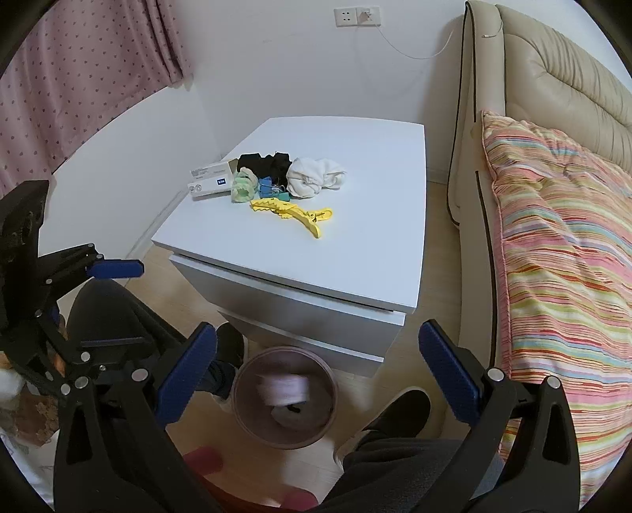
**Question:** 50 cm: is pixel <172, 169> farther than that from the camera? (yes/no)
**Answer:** yes

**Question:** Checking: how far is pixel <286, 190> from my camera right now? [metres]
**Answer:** 0.295 m

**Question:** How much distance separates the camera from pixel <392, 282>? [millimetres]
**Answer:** 207 mm

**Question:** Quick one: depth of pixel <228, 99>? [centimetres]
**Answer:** 100.8 cm

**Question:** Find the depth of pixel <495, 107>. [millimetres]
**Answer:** 444 mm

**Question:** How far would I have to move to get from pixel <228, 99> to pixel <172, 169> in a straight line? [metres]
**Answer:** 0.469 m

